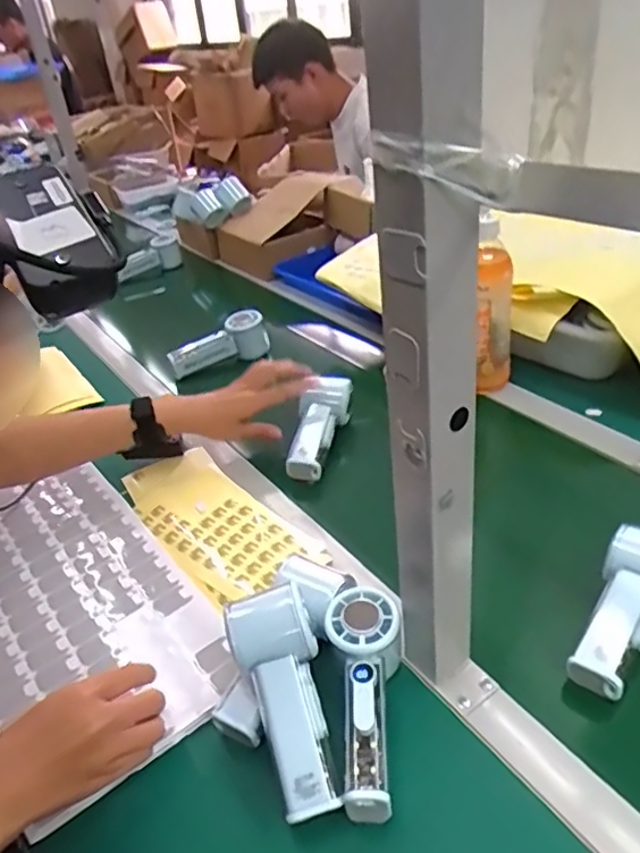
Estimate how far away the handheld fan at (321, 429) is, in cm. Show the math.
Edges: (331, 376), (308, 482)
Actual size ~ 12.9 cm
Size in the image = sqrt((331 - 308)**2 + (482 - 376)**2) = 108 px
Focal length ~ 650 px
Depth = focal length * actual size / size in the image = 650 * 12.9 / 108 = 77.6 cm
